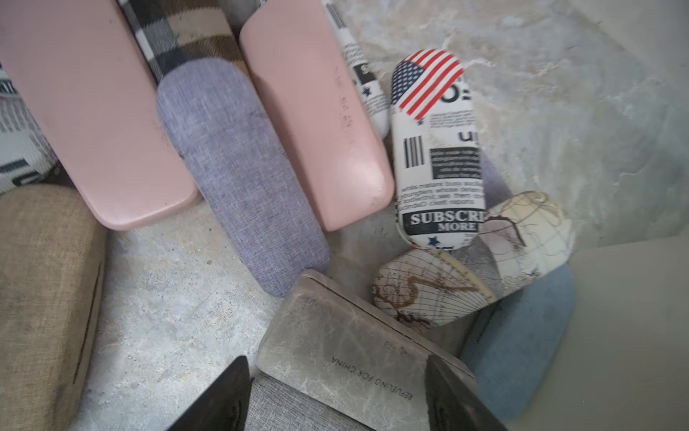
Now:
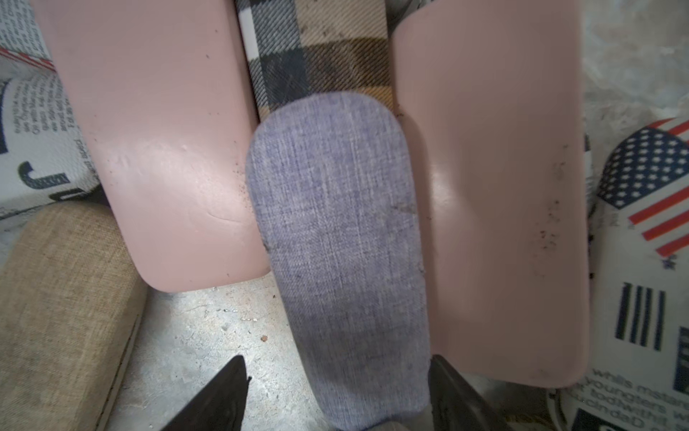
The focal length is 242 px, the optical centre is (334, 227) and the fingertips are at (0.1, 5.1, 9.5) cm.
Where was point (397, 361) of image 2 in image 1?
[289, 217]
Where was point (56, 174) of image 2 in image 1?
[17, 160]
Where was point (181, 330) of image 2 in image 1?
[140, 273]
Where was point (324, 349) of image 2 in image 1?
[238, 218]
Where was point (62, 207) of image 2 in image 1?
[24, 188]
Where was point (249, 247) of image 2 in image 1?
[177, 177]
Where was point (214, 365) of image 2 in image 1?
[174, 293]
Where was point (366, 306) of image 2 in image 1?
[255, 179]
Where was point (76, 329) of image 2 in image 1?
[52, 267]
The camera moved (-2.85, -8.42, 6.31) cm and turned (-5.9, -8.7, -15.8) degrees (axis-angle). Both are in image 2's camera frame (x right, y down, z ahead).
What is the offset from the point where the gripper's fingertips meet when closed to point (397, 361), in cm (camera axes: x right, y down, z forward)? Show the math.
Same point in image 1: (289, 217)
Lens distortion: small
With the camera's turn undone = (289, 217) rotated by (5.9, 8.7, 15.8) degrees = (333, 186)
Shift in y = 186 - 361 = -175 px
Pixels from centre = 186 - 227 = -41 px
Depth = (focal length × move down - pixels from centre × move ahead) / shift = (242 × (-8.42) - (-41) × 6.31) / (-175) = (-2037.64 - (-258.71)) / (-175) = -1778.93 / (-175) = 10.2 cm
Right of the camera ≈ 2.7 cm
Down from the camera ≈ 5.2 cm
From the fingertips = (right, down, depth) - fingertips = (2.7, 5.2, 10.2) - (0.1, 5.1, 9.5) = (2.6, 0.1, 0.7) cm
Between the fingers? maybe
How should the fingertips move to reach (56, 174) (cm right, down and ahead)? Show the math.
Same point in image 1: (17, 160)
Lens distortion: small
With the camera's turn undone = (17, 160) rotated by (5.9, 8.7, 15.8) degrees = (117, 74)
Shift in y = 74 - 174 = -100 px
Pixels from centre = 74 - 227 = -153 px
Depth = (focal length × move down - pixels from centre × move ahead) / shift = (242 × (-8.42) - (-153) × 6.31) / (-100) = (-2037.64 - (-965.43)) / (-100) = -1072.21 / (-100) = 10.7 cm
Right of the camera = (x - centre x) × depth / focal length = (56 - 334) × 10.7 / 242 = -12.3 cm
Down from the camera = (y - centre y) × depth / focal length = (174 - 227) × 10.7 / 242 = -2.3 cm
From the fingertips = (right, down, depth) - fingertips = (-12.3, -2.3, 10.7) - (0.1, 5.1, 9.5) = (-12.4, -7.4, 1.2) cm
Between the fingers? no
